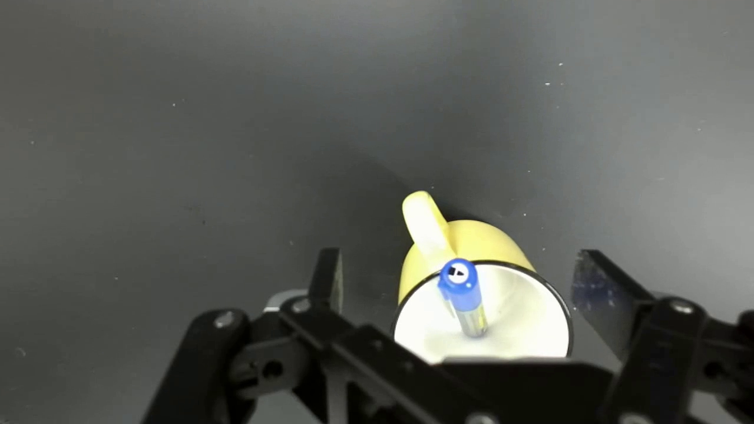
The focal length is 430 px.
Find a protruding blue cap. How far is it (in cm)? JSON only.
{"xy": [459, 278], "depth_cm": 19.5}
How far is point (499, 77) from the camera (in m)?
0.270
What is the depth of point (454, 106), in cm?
27.7
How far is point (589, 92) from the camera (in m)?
0.269
